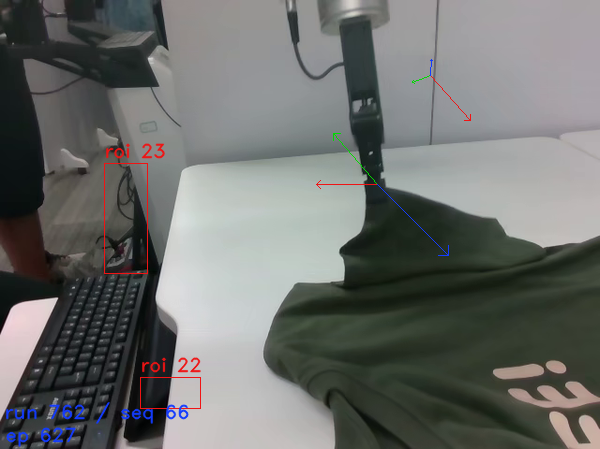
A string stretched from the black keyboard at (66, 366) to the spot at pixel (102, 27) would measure 1451 millimetres.
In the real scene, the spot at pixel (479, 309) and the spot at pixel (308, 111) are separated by 482 millimetres, point to point.
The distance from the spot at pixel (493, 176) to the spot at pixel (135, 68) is 1162 millimetres.
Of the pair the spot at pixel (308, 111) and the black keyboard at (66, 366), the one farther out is the spot at pixel (308, 111).
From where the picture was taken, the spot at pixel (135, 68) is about 1596 millimetres away.
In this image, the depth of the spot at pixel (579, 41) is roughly 855 millimetres.
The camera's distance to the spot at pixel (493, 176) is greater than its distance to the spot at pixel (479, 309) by 292 millimetres.
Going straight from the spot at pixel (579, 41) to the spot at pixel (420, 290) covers 577 millimetres.
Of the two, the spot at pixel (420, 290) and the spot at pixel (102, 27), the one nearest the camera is the spot at pixel (420, 290).
